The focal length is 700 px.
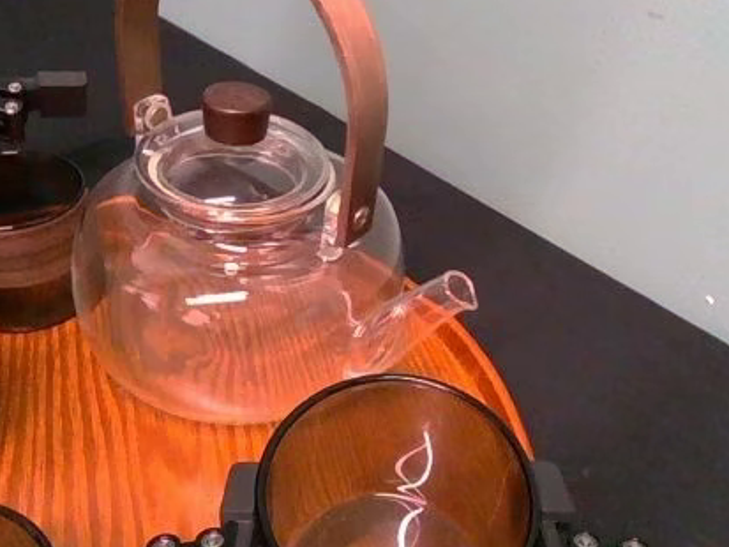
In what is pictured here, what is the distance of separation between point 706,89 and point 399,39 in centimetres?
21.4

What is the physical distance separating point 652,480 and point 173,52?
53.1cm

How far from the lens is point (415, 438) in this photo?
19.5cm

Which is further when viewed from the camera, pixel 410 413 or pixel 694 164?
pixel 694 164

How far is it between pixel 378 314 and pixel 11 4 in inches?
23.96

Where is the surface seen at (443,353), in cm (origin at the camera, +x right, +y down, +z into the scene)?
(3.9, 4.0, 34.2)

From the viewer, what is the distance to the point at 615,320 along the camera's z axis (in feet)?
1.257

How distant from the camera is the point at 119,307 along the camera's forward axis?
0.273m

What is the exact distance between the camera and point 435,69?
47.0 centimetres

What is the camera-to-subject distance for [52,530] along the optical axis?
0.250 m

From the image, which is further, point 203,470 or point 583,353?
point 583,353

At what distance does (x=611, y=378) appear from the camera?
34.5 centimetres

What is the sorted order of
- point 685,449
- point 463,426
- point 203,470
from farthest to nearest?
point 685,449 → point 203,470 → point 463,426

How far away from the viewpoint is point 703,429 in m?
0.323

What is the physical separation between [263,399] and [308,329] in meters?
0.035

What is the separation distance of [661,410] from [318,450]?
21.2cm

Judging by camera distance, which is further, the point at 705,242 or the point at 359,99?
the point at 705,242

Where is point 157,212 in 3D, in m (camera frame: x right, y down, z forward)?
(-0.080, -0.023, 0.269)

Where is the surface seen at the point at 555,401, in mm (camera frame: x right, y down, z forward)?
(91, 61, 329)

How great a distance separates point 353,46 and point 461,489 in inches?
5.38

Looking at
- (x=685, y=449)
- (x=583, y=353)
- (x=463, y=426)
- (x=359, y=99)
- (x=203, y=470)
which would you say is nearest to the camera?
(x=463, y=426)

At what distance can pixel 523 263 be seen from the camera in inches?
16.44

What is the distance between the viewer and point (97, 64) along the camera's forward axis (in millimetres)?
587
